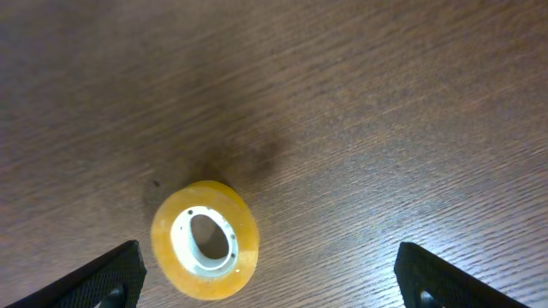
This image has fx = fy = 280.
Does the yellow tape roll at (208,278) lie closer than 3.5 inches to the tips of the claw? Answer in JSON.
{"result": true}
